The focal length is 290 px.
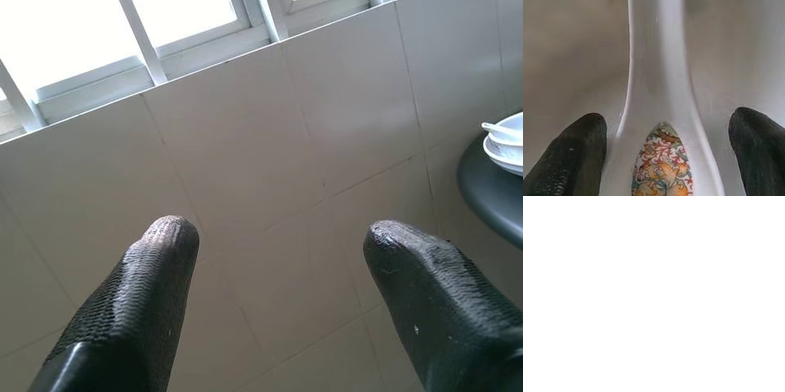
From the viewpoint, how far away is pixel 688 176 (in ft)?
0.360

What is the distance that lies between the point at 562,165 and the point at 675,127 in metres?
0.051

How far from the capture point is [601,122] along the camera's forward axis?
0.089 meters

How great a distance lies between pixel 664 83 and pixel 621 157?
0.104ft

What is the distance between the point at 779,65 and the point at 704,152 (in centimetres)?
4.4

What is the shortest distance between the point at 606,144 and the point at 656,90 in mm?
25

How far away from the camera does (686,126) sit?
10.7 cm

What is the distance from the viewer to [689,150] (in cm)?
10.9

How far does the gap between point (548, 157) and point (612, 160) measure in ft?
0.127

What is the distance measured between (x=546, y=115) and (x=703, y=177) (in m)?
0.070

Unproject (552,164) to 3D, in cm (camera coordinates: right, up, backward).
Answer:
(-2.3, -1.5, -6.5)

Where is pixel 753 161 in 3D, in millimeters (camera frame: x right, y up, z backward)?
(28, -18, -83)

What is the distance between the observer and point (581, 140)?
0.074 metres

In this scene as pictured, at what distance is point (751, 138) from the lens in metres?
0.084

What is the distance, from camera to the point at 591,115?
90 millimetres

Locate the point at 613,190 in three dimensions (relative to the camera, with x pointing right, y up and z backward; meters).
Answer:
(-0.015, -0.034, -0.104)

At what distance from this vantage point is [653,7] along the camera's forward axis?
9.0cm

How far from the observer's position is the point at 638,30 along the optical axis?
0.303 feet
